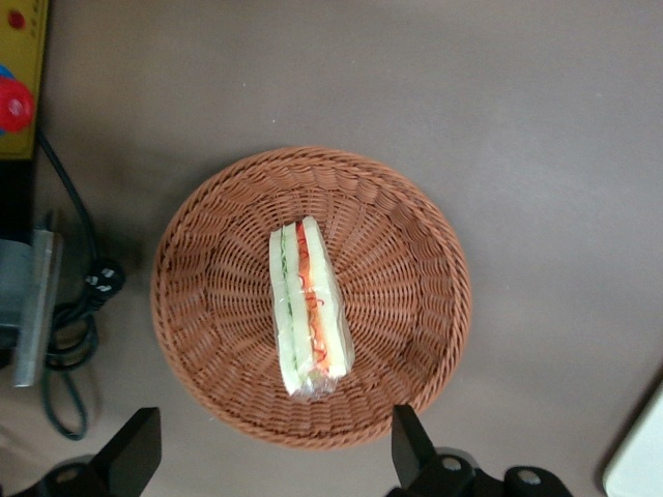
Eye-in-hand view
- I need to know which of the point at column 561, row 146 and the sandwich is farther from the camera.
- The point at column 561, row 146
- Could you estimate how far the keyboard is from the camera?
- Not found
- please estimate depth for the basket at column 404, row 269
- 15.7 in
